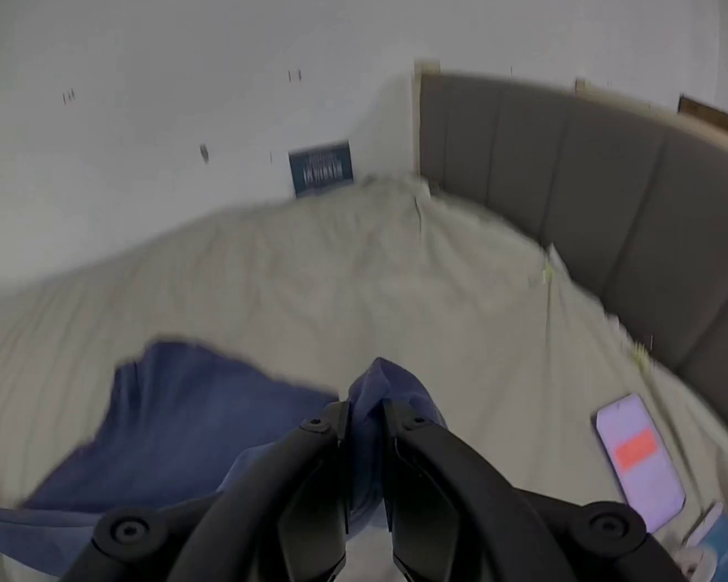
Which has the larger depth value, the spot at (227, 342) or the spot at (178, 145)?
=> the spot at (178, 145)
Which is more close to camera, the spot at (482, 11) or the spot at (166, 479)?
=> the spot at (166, 479)
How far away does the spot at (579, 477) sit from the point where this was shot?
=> approximately 234 mm
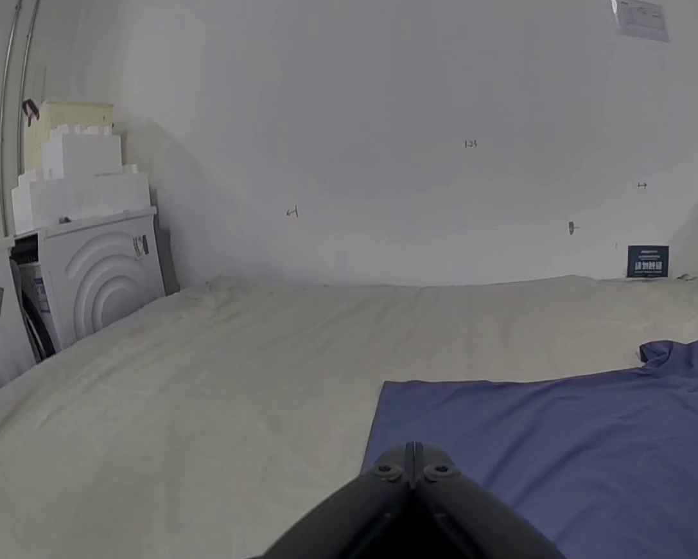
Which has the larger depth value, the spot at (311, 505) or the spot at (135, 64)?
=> the spot at (135, 64)
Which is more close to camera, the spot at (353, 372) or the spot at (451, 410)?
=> the spot at (451, 410)
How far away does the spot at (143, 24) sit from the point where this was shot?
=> approximately 1332 mm
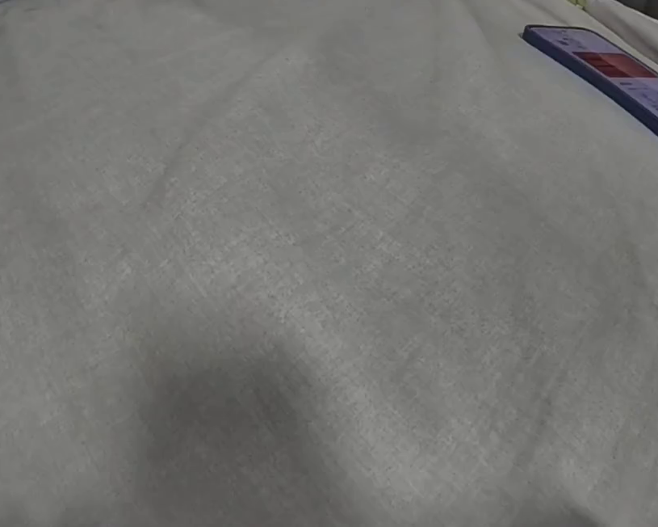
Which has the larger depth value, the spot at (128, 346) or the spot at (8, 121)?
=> the spot at (8, 121)
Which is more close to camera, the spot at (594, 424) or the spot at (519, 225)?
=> the spot at (594, 424)
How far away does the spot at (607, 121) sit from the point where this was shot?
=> approximately 204 mm
